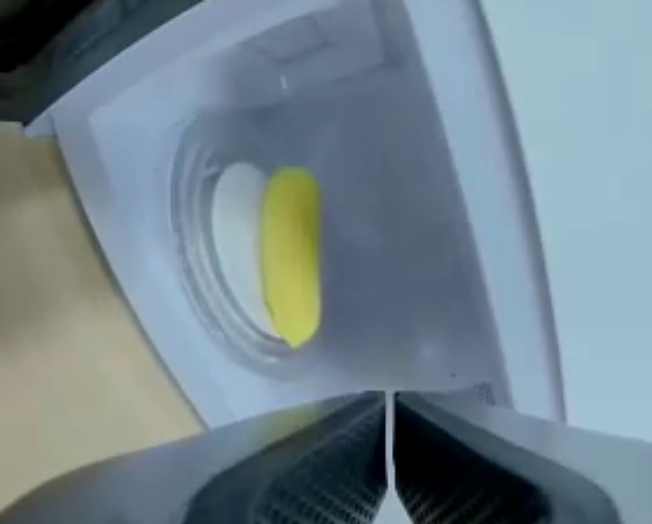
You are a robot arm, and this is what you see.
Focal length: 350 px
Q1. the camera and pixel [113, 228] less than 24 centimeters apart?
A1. yes

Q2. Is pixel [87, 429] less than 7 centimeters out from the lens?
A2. no

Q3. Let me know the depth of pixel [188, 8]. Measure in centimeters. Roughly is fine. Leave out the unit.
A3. 12

